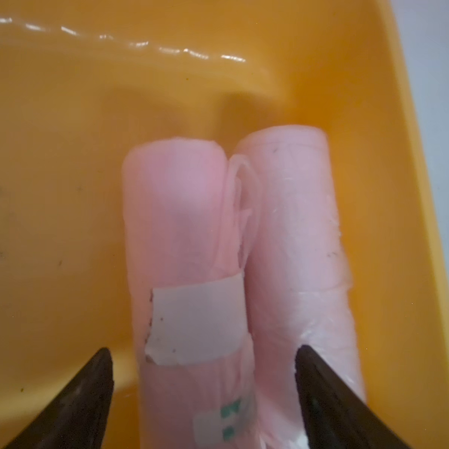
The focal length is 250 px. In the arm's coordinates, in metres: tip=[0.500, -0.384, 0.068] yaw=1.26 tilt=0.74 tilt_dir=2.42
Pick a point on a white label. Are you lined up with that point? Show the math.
White label: at (198, 320)
Spot straight below the gripper: (202, 362)
Error right in the image ≈ -0.006 m
Error up in the image ≈ 0.017 m
Image right, in the arm's axes = (cos(yaw), sin(yaw)) = (cos(1.26), sin(1.26)) = (0.306, 0.952)
Image up, in the arm's axes = (-sin(yaw), cos(yaw)) = (-0.952, 0.306)
Move = error right · image right + error up · image up = -0.006 · (0.306, 0.952) + 0.017 · (-0.952, 0.306) = (-0.018, -0.001) m
Target = tip + move = (0.500, -0.384) + (-0.018, -0.001) = (0.482, -0.385) m
Distance to move = √((-0.018)² + (-0.001)²) = 0.018 m
Lined up (within 0.02 m)? 0.018 < 0.02, so yes
